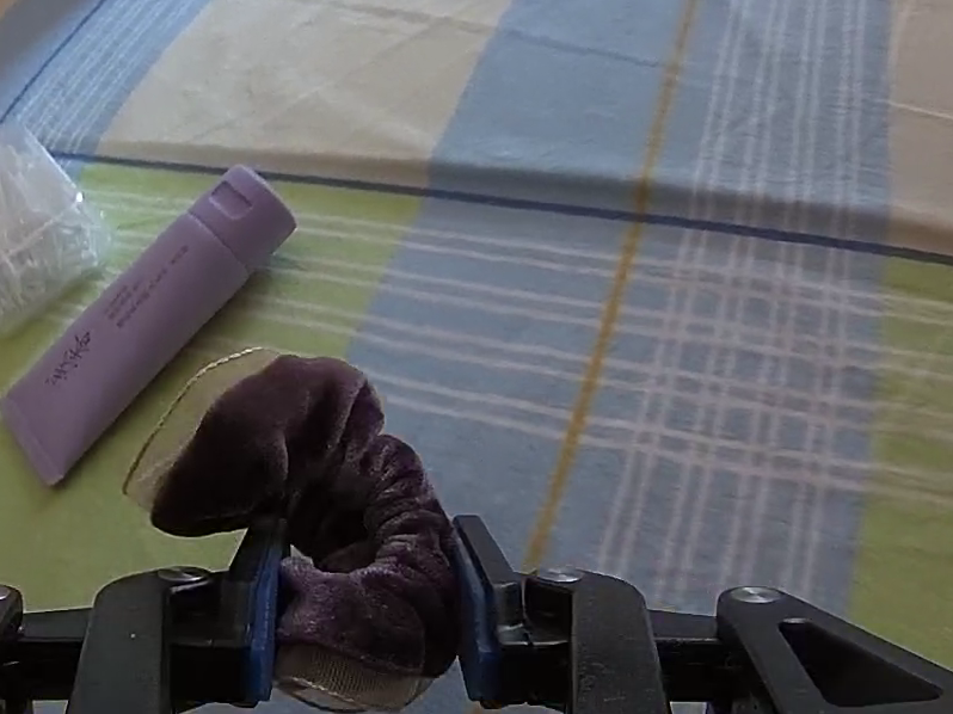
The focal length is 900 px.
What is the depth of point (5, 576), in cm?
24.2
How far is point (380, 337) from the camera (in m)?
0.259
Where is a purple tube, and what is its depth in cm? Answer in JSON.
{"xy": [145, 318], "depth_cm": 26.3}
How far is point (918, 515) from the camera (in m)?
0.181
